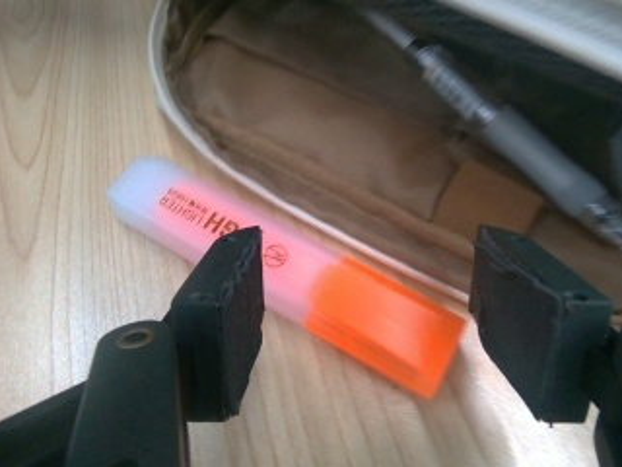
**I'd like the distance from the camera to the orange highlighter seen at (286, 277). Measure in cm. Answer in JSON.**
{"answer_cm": 12.5}

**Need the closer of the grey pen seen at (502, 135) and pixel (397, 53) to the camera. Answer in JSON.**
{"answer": "grey pen seen at (502, 135)"}

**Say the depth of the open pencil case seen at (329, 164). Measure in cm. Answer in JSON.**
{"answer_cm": 14.2}

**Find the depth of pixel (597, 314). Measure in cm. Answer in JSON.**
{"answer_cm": 6.2}

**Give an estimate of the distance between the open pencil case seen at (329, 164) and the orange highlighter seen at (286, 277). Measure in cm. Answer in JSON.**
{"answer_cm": 4.2}

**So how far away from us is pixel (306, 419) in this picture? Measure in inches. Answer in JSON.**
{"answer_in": 4.7}

